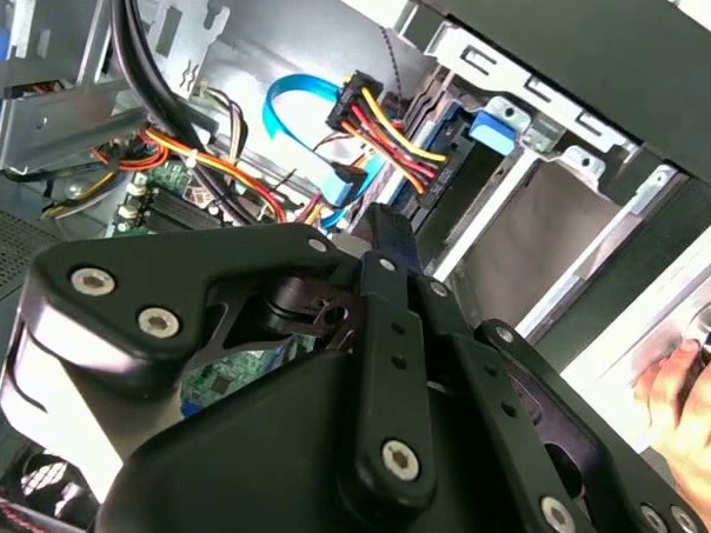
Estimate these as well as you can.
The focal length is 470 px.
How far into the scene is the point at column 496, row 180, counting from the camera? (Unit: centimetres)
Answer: 18.9 centimetres
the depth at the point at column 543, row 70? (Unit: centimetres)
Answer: 15.1 centimetres
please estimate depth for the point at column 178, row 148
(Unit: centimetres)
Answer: 24.3 centimetres
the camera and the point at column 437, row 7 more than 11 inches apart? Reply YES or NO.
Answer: NO
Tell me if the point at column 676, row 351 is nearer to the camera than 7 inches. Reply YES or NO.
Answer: NO
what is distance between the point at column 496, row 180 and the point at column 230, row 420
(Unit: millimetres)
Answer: 154 millimetres
